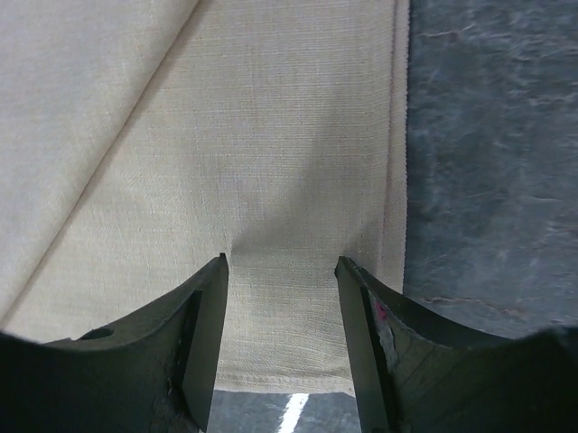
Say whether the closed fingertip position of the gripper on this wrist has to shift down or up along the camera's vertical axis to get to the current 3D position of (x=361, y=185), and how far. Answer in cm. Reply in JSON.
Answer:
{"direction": "up", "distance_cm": 3.3}

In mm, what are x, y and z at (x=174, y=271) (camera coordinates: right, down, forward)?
(-54, 26, 170)

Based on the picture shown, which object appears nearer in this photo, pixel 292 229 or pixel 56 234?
pixel 292 229

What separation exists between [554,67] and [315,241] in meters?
0.104

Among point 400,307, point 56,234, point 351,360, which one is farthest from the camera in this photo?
point 56,234

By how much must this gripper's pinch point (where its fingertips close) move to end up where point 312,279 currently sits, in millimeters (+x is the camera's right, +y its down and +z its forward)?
(13, 7, 9)

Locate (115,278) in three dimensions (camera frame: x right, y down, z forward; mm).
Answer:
(-87, 31, 178)

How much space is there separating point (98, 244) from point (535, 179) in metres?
0.191

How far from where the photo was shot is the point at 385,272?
0.492 ft

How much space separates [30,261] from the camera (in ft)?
0.601

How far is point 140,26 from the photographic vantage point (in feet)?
0.443

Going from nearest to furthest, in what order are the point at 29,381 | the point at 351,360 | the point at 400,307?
the point at 29,381 < the point at 400,307 < the point at 351,360

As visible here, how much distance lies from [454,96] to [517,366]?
108 mm

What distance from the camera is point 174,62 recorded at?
13.7 centimetres

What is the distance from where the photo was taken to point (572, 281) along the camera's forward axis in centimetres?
13.9

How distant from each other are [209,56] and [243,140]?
0.034 m

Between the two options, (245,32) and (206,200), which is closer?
(245,32)

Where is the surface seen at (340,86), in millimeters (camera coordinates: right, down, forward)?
(19, -48, 130)

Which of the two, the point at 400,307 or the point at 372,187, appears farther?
the point at 372,187

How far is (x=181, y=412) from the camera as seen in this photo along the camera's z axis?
0.276 ft

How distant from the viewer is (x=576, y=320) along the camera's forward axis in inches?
5.65

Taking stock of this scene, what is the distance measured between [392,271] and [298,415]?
99 mm

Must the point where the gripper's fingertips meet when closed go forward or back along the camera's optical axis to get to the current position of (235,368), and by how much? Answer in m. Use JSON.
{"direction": "forward", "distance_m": 0.033}

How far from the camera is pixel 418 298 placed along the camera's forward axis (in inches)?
6.01

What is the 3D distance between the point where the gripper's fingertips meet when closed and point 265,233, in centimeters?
1.7

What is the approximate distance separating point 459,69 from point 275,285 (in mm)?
113

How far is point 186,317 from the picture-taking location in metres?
0.091
